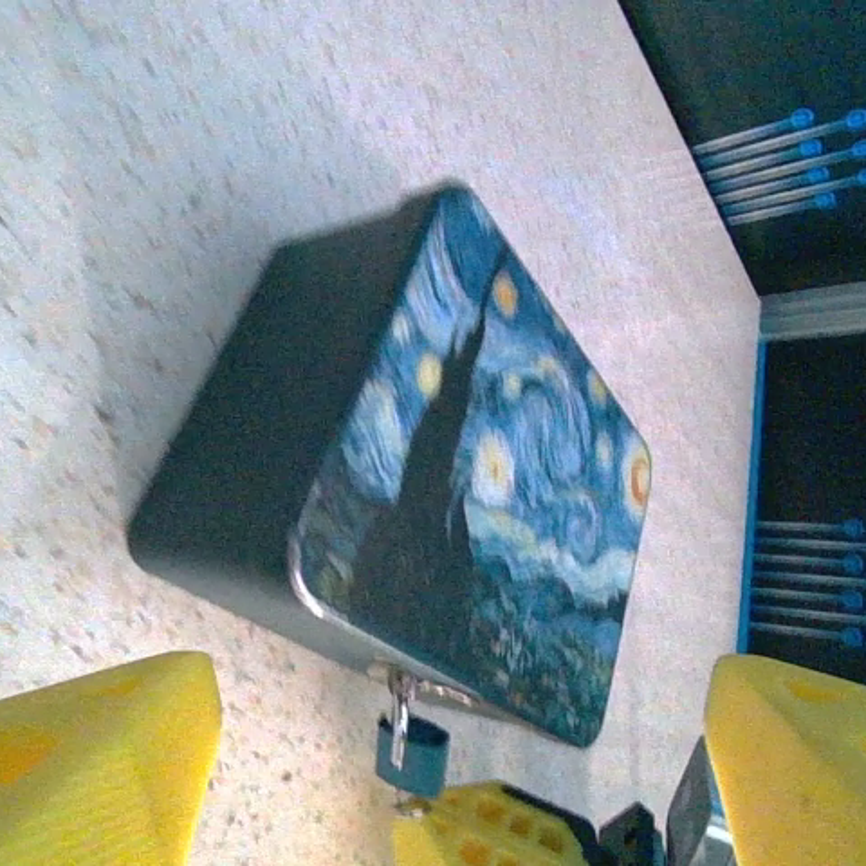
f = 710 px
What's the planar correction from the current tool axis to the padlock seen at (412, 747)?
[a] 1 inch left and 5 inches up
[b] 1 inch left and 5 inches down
[b] 1 inch left and 5 inches down

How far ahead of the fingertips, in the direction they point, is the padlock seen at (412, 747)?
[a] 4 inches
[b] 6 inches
[a] 4 inches

